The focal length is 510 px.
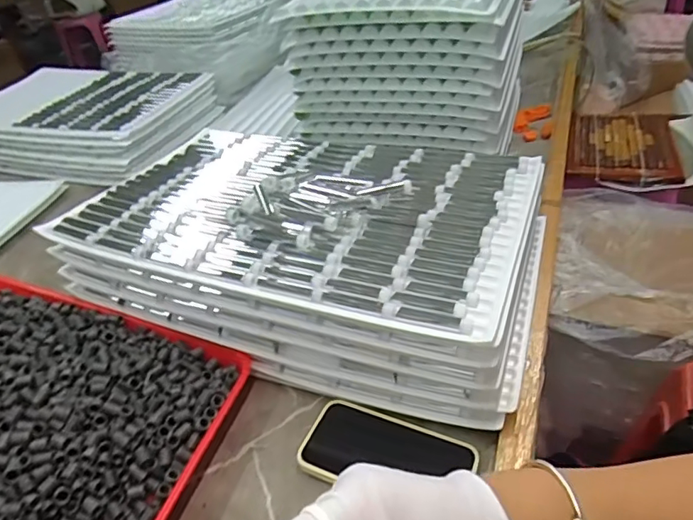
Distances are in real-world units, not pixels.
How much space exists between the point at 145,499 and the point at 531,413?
348 millimetres

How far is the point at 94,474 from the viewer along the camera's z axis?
432mm

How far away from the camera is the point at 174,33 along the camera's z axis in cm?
117.5

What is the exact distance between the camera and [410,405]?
1.561ft

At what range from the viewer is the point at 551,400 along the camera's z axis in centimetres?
100.3

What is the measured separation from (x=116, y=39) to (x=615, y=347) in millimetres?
1269

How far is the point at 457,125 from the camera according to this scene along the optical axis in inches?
29.17

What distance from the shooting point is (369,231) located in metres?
0.53

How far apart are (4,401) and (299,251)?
0.30 meters

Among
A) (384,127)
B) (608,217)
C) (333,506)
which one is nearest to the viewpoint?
(333,506)

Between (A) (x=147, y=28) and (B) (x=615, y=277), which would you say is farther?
(A) (x=147, y=28)

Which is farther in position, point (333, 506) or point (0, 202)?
point (0, 202)

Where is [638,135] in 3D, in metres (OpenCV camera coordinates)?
(0.742, -0.317, 1.300)

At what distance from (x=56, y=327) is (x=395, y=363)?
1.167 ft

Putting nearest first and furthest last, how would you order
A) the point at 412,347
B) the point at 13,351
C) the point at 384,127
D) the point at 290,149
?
the point at 412,347 < the point at 13,351 < the point at 290,149 < the point at 384,127

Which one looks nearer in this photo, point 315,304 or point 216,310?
point 315,304

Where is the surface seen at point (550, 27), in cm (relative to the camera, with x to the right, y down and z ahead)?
(59.9, -68.2, 150.0)

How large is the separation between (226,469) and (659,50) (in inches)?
77.60

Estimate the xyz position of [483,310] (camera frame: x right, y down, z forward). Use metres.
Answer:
(0.113, 0.042, 0.423)

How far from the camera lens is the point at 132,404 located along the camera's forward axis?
47.5cm

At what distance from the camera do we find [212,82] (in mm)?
1118

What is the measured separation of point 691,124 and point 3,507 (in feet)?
5.17

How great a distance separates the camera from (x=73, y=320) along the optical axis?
1.798ft
